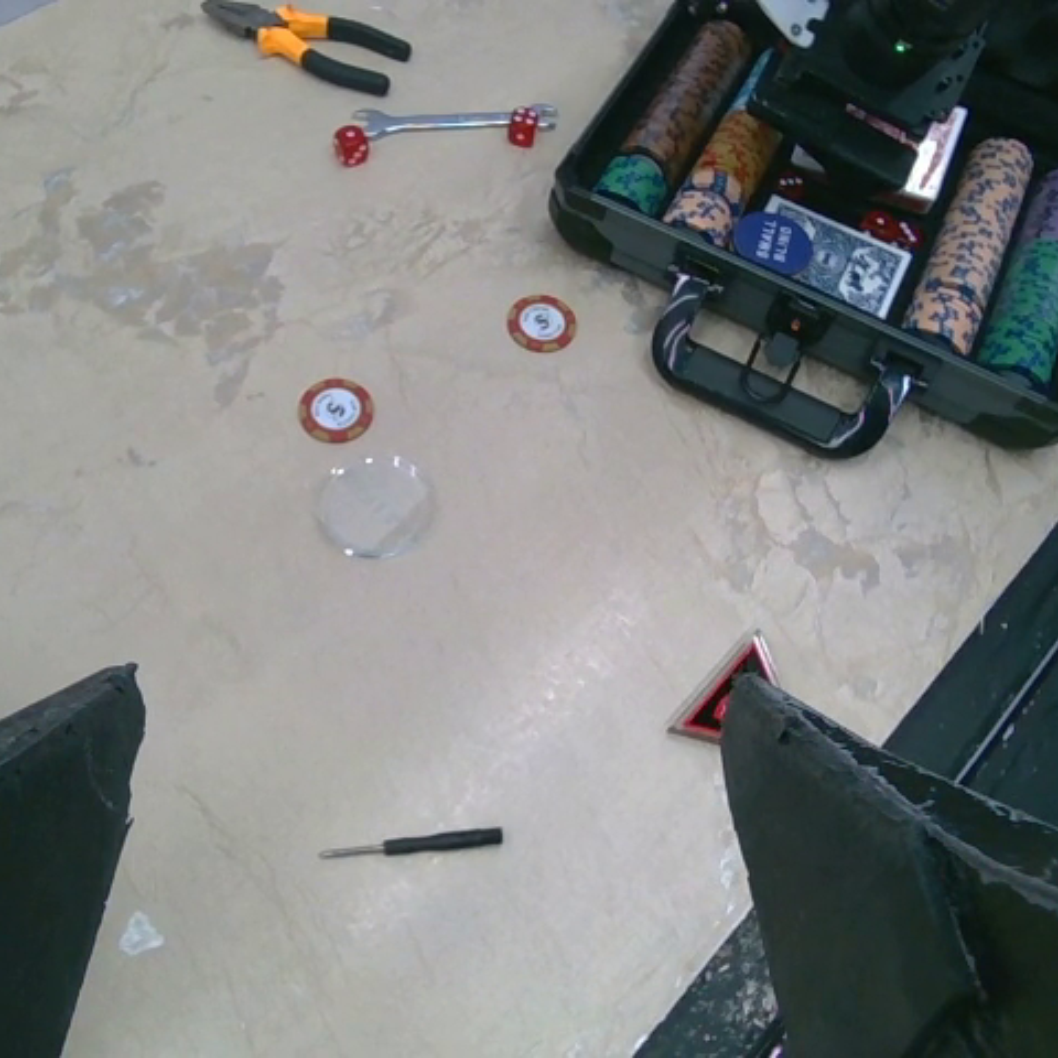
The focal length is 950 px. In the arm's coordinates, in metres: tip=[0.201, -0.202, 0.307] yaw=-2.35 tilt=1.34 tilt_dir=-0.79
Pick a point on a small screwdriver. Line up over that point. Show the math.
Small screwdriver: at (466, 838)
Where the gripper would land: (429, 917)
Gap right in the picture ≈ 0.016 m
Gap up in the picture ≈ 0.032 m
Picture right, in the arm's axes = (cos(yaw), sin(yaw)) = (cos(-2.35), sin(-2.35)) = (-0.703, -0.711)
Picture up, in the arm's axes = (-sin(yaw), cos(yaw)) = (0.711, -0.703)
Move = gap right × picture right + gap up × picture up = 0.016 × (-0.703, -0.711) + 0.032 × (0.711, -0.703) = (0.012, -0.034) m
Target = tip + move = (0.201, -0.202) + (0.012, -0.034) = (0.213, -0.236) m
Length of the move = √(0.012² + (-0.034)²) = 0.036 m
Lined up to begin with (within 0.02 m)? 0.036 ≥ 0.02, so no
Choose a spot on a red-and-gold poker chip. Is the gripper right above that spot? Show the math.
Red-and-gold poker chip: at (336, 402)
Where the gripper would land: (429, 917)
Gap right in the picture ≈ -0.056 m
Gap up in the picture ≈ 0.261 m
Picture right, in the arm's axes = (cos(yaw), sin(yaw)) = (cos(-2.35), sin(-2.35)) = (-0.703, -0.711)
Picture up, in the arm's axes = (-sin(yaw), cos(yaw)) = (0.711, -0.703)
Move = gap right × picture right + gap up × picture up = -0.056 × (-0.703, -0.711) + 0.261 × (0.711, -0.703) = (0.225, -0.144) m
Target = tip + move = (0.201, -0.202) + (0.225, -0.144) = (0.426, -0.346) m
Length of the move = √(0.225² + (-0.144)²) = 0.267 m
Lined up (within 0.02 m)? 0.267 ≥ 0.02, so no
